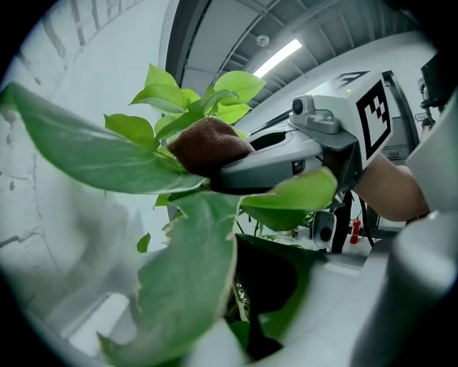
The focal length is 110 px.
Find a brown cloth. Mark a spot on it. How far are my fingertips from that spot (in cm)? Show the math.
Where the fingertips would meet: at (236, 230), depth: about 11.0 cm
Brown cloth: at (209, 144), depth: about 8.9 cm
Ahead = object depth - fingertip depth = 8.9 - 11.0 = -2.1 cm
Right of the fingertips: about -2.4 cm
Down from the fingertips: about -8.4 cm
Straight-line distance = sqrt(ahead^2 + right^2 + down^2) = sqrt((-2.1)^2 + (-2.4)^2 + (-8.4)^2) = 9.0 cm
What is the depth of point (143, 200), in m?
0.544
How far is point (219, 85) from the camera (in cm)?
26.9
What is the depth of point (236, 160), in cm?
10.4
